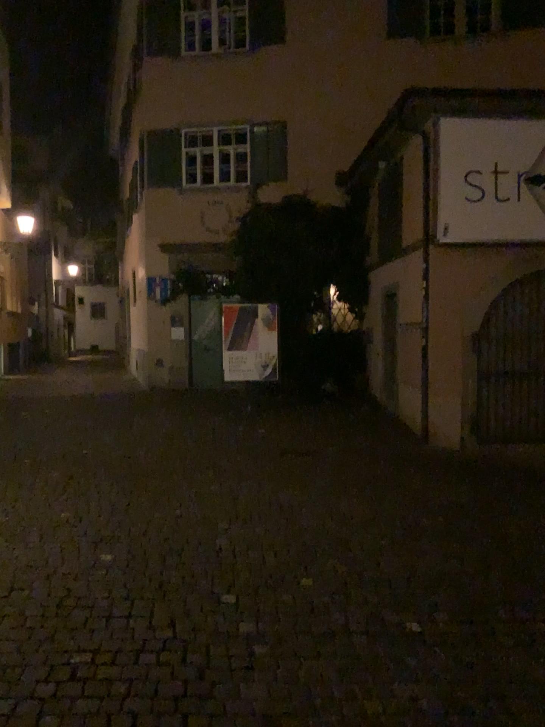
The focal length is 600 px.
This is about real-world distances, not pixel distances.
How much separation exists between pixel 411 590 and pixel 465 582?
416 mm

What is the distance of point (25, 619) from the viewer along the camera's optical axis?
3.09 m

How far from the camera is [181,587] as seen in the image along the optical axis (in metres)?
3.57

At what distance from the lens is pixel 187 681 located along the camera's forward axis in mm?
2654

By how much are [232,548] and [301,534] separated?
60 cm

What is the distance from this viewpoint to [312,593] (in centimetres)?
361

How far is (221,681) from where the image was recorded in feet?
8.78

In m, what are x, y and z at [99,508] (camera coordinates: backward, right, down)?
(-4.84, -1.38, 1.23)

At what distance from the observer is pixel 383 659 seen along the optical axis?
9.68 ft

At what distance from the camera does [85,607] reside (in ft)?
10.6

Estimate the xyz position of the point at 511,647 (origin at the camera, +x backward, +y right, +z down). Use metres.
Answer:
(-3.15, 1.25, 1.52)

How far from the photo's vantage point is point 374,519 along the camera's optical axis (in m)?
4.96

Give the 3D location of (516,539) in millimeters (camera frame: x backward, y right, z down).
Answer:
(-4625, 1880, 1410)

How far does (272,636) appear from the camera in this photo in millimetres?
3098
